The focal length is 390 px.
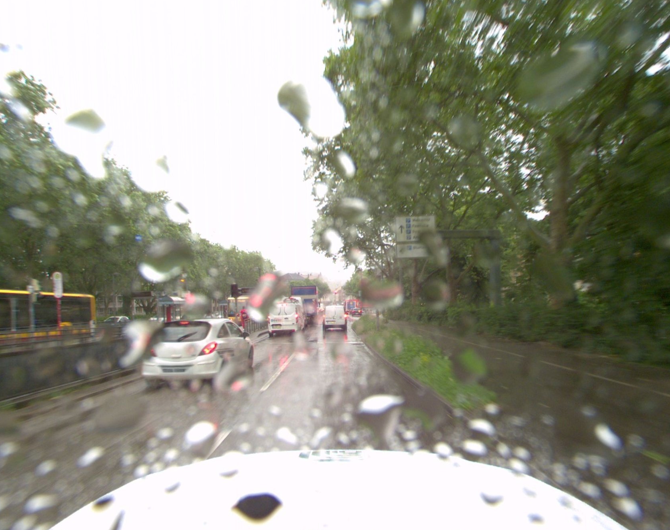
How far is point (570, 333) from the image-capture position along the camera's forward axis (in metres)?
11.4

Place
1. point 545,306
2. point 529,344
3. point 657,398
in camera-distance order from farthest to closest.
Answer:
point 545,306 > point 529,344 > point 657,398

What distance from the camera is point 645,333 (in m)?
8.78

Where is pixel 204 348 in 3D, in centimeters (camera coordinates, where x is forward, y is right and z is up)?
(768, -268, -169)

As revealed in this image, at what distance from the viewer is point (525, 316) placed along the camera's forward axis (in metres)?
13.6

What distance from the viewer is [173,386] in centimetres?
740

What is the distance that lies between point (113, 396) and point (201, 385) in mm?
1783

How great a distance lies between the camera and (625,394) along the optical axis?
19.3 feet

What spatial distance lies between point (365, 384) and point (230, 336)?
2.99 metres

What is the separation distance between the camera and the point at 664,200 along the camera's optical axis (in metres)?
8.17

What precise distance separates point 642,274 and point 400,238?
971 cm

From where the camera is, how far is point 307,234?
39.3m

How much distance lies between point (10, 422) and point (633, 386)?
993 centimetres

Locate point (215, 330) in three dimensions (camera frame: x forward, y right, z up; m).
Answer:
(8.34, -2.64, -1.43)

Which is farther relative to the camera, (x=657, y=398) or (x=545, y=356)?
(x=545, y=356)

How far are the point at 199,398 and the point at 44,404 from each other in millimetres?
2552

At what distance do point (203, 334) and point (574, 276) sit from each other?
9.12 meters

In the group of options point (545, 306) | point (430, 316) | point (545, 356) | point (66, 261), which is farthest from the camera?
point (66, 261)

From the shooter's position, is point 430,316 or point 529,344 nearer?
point 529,344

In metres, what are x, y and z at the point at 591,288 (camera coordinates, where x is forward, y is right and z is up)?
(10.31, 6.65, -0.63)

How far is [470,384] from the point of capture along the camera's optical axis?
6.52 m

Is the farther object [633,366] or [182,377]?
[633,366]

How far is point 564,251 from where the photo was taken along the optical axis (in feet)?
35.5
